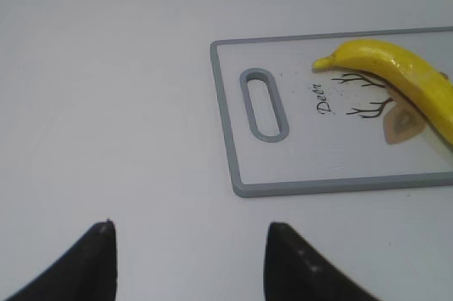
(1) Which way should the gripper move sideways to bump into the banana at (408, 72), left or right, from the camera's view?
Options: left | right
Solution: right
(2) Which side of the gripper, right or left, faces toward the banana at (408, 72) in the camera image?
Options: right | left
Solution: right
